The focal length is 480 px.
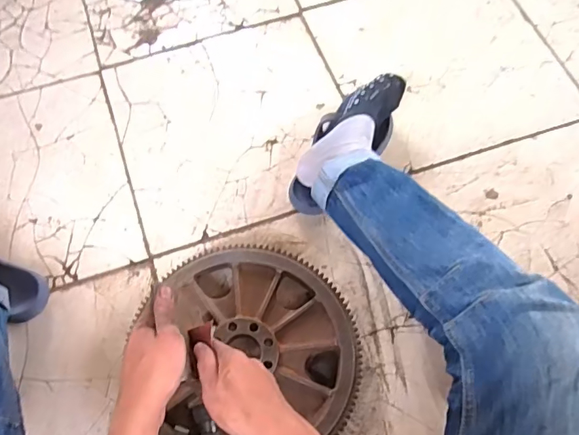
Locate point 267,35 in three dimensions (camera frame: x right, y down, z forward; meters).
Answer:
(-0.044, -0.343, 0.940)

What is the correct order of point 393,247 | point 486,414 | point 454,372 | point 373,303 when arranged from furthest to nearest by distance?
point 373,303
point 393,247
point 454,372
point 486,414

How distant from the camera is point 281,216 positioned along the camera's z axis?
2.582 feet

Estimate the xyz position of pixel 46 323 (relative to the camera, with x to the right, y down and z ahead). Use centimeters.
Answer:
(-37.0, 16.2, 70.1)

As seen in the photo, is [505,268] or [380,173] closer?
[505,268]

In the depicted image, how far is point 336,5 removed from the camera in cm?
97.7

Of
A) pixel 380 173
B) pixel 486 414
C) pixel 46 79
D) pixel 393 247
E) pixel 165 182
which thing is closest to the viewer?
pixel 486 414

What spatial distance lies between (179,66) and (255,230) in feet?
1.197

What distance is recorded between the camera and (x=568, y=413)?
41.0 centimetres

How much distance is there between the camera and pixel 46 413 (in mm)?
639

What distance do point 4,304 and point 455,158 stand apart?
0.739 meters

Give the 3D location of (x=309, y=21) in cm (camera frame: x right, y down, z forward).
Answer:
(3.5, -37.2, 95.5)

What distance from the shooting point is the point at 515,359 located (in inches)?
17.69

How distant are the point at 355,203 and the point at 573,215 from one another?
1.289 feet

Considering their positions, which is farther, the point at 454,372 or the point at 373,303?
the point at 373,303

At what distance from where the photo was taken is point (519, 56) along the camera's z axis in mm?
930

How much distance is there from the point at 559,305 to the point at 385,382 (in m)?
0.283

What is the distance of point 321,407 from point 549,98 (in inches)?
26.35

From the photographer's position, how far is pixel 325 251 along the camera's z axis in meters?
0.761

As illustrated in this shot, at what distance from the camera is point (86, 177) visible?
0.805m

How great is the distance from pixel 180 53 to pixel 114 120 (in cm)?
18.4

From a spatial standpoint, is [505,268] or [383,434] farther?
[383,434]

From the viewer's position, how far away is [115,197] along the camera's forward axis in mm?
793
